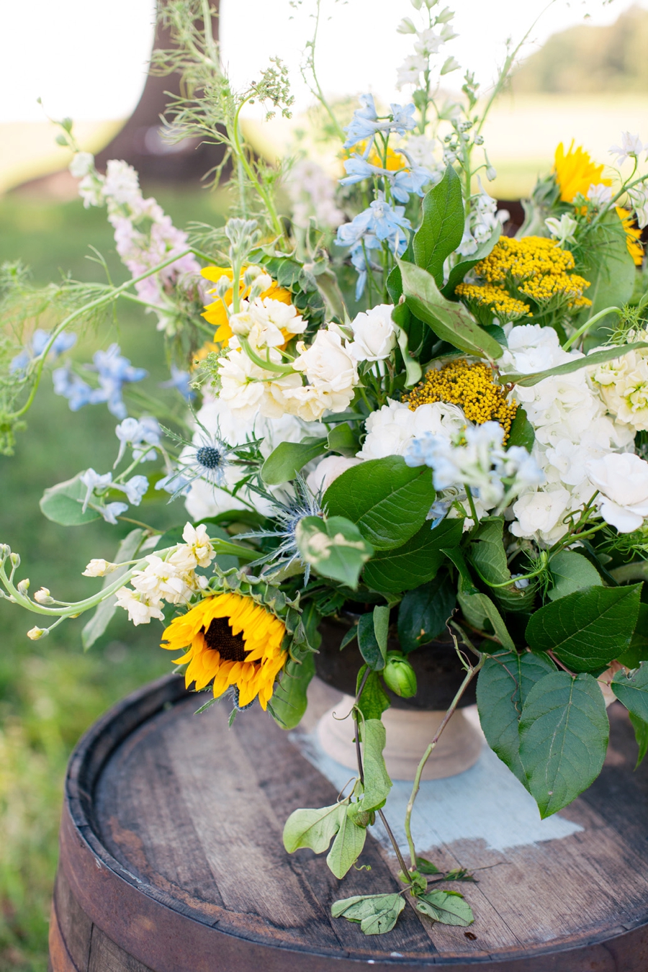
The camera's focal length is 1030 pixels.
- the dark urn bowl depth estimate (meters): 0.887
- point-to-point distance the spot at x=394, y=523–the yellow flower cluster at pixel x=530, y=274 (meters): 0.227
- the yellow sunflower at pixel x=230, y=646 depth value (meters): 0.770
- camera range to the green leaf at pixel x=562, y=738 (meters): 0.737
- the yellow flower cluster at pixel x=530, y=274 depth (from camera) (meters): 0.798
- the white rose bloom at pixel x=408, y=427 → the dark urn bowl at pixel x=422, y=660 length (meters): 0.236
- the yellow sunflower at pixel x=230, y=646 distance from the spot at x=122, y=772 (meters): 0.307
